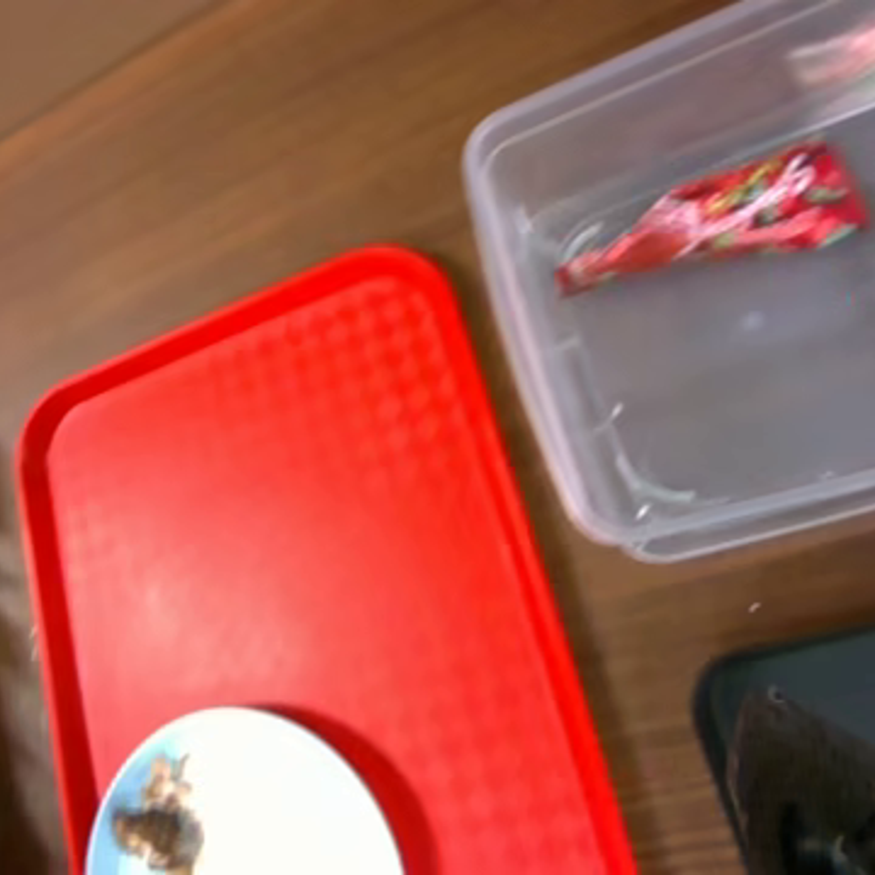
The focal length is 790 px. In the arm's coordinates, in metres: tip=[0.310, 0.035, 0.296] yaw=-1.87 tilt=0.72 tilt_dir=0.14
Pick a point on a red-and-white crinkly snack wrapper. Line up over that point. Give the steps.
Red-and-white crinkly snack wrapper: pixel (778, 205)
Spot straight below the gripper: (580, 634)
Gap right in the picture ≈ 0.102 m
Gap up in the picture ≈ 0.197 m
Picture right, in the arm's axes = (cos(yaw), sin(yaw)) = (cos(-1.87), sin(-1.87)) = (-0.295, -0.956)
Picture up, in the arm's axes = (-sin(yaw), cos(yaw)) = (0.956, -0.295)
Move = gap right × picture right + gap up × picture up = 0.102 × (-0.295, -0.956) + 0.197 × (0.956, -0.295) = (0.158, -0.156) m
Goal = tip + move = (0.310, 0.035) + (0.158, -0.156) = (0.468, -0.121) m
Distance to move = √(0.158² + (-0.156)²) = 0.222 m
Already lined up (within 0.02 m)? 0.222 ≥ 0.02, so no
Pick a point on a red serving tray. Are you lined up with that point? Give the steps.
Red serving tray: pixel (288, 569)
Spot straight below the gripper: (580, 634)
Gap right in the picture ≈ -0.155 m
Gap up in the picture ≈ 0.032 m
Picture right, in the arm's axes = (cos(yaw), sin(yaw)) = (cos(-1.87), sin(-1.87)) = (-0.295, -0.956)
Picture up, in the arm's axes = (-sin(yaw), cos(yaw)) = (0.956, -0.295)
Move = gap right × picture right + gap up × picture up = -0.155 × (-0.295, -0.956) + 0.032 × (0.956, -0.295) = (0.076, 0.139) m
Goal = tip + move = (0.310, 0.035) + (0.076, 0.139) = (0.386, 0.174) m
Distance to move = √(0.076² + 0.139²) = 0.158 m
Lined up (within 0.02 m)? 0.158 ≥ 0.02, so no
